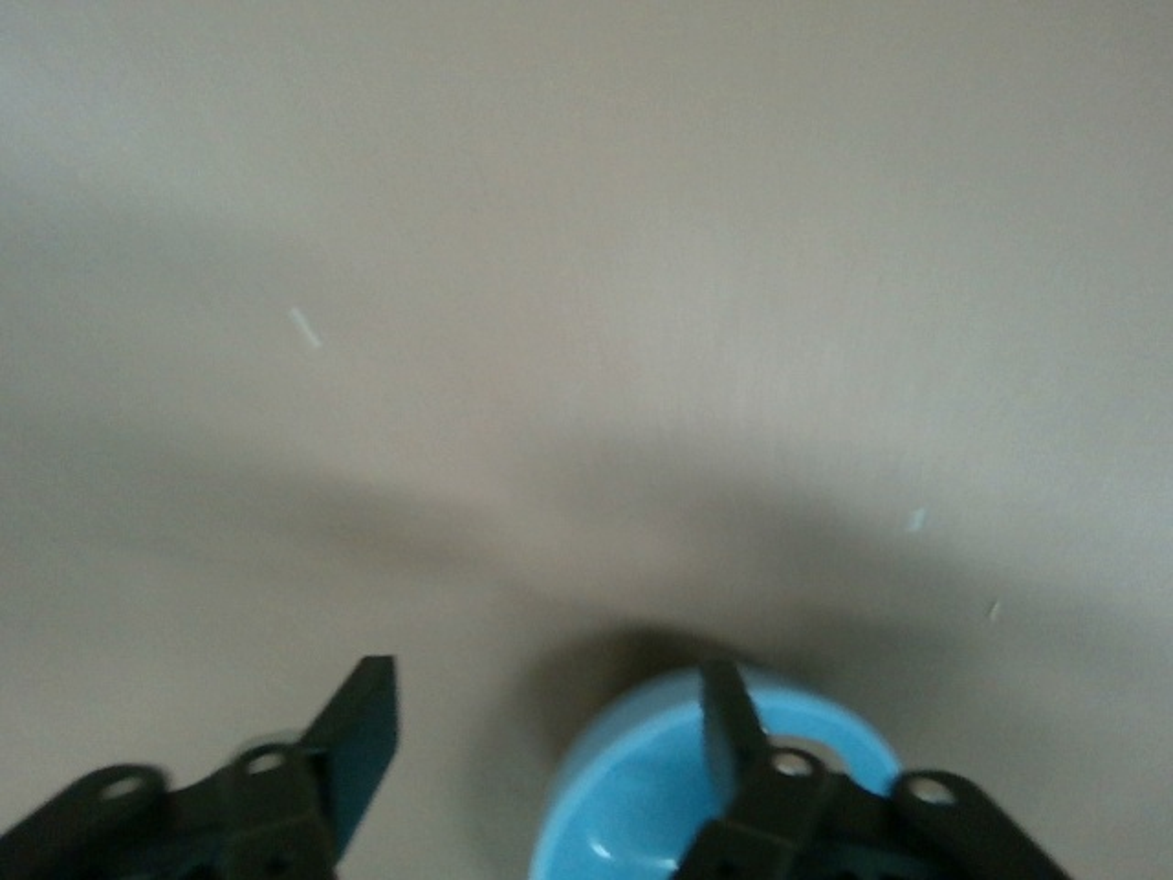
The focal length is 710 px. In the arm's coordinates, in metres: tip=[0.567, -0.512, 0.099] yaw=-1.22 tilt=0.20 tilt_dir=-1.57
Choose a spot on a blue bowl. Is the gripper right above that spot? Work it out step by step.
Blue bowl: at (642, 816)
Spot straight below the gripper: (515, 579)
Gap right in the picture: about 0.039 m
Gap up in the picture: about -0.078 m
Picture right, in the arm's axes = (cos(yaw), sin(yaw)) = (cos(-1.22), sin(-1.22)) = (0.344, -0.939)
Picture up, in the arm's axes = (-sin(yaw), cos(yaw)) = (0.939, 0.344)
Move = gap right * picture right + gap up * picture up = 0.039 * (0.344, -0.939) + (-0.078) * (0.939, 0.344) = (-0.060, -0.063) m
Goal = tip + move = (0.567, -0.512) + (-0.060, -0.063) = (0.507, -0.575) m
Distance to move = sqrt((-0.060)^2 + (-0.063)^2) = 0.087 m
Lined up (within 0.02 m)? 0.087 >= 0.02, so no
